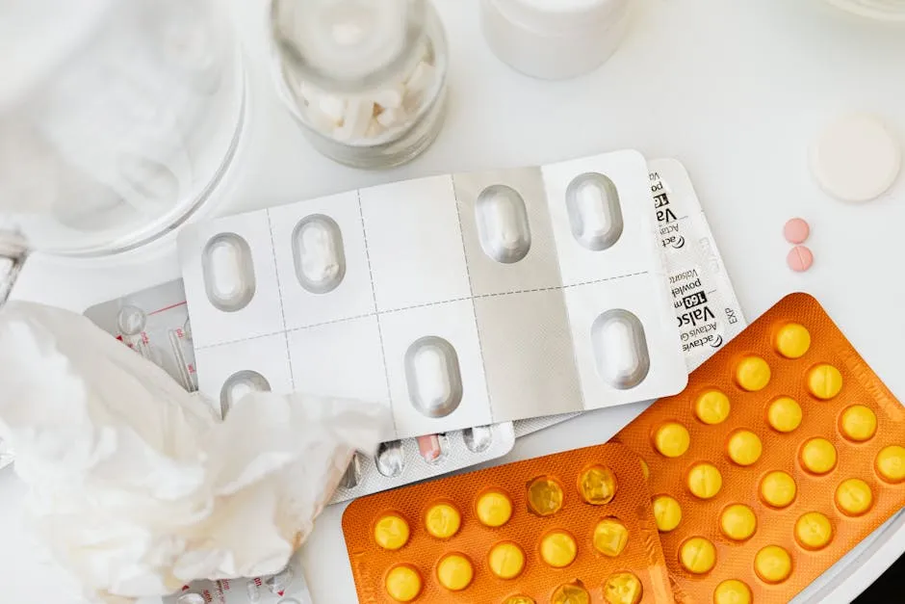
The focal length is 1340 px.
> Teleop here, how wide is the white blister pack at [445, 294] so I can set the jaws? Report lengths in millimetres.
About 66 mm
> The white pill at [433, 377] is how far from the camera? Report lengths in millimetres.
About 349 mm
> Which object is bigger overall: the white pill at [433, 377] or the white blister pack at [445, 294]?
The white blister pack
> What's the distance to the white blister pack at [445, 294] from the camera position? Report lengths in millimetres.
About 352 mm
